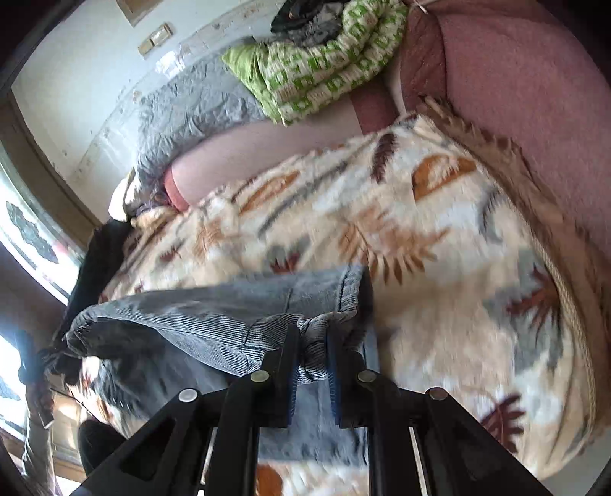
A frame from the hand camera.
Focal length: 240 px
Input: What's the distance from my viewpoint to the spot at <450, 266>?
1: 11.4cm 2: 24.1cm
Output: 2
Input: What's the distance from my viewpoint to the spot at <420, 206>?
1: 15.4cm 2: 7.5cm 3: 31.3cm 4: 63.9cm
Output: 3
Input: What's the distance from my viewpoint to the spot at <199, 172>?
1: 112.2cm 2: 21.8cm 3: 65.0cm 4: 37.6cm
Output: 3
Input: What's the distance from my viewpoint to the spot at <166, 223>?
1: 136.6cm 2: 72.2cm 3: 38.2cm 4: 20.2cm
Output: 2
